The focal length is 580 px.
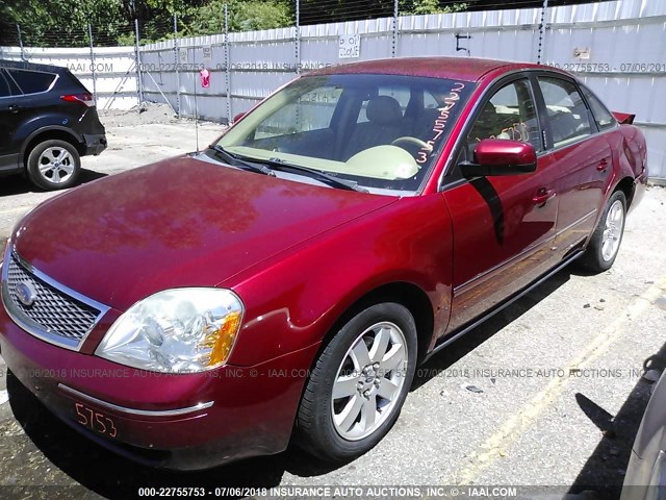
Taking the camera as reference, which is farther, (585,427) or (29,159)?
(29,159)

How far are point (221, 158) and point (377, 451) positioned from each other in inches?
72.2

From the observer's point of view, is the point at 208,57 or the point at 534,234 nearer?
the point at 534,234

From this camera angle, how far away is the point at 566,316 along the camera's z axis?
4129 mm

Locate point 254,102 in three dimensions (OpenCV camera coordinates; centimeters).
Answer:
(-193, -362, 1429)

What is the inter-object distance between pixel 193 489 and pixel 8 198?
618cm

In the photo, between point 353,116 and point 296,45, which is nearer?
point 353,116

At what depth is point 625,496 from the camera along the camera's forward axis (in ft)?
5.76

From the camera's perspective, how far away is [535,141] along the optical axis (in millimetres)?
3572

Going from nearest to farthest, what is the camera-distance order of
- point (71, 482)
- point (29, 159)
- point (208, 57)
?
point (71, 482)
point (29, 159)
point (208, 57)

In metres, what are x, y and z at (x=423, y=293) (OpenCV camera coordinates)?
(0.41, 0.20, 2.65)

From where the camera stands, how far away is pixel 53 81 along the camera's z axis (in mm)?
7578

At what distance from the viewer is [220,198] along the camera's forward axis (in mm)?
2738

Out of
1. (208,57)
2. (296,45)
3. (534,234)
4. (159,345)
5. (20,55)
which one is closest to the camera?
(159,345)

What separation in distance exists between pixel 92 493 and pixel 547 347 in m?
2.71

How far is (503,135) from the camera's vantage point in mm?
3359

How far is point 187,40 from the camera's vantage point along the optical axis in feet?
55.4

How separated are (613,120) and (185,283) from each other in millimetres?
4006

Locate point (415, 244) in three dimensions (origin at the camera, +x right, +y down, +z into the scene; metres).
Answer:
(0.37, -0.03, 2.57)

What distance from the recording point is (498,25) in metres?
9.39

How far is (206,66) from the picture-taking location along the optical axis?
52.4 feet

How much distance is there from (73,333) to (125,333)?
0.86 feet

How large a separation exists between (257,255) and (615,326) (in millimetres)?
2925
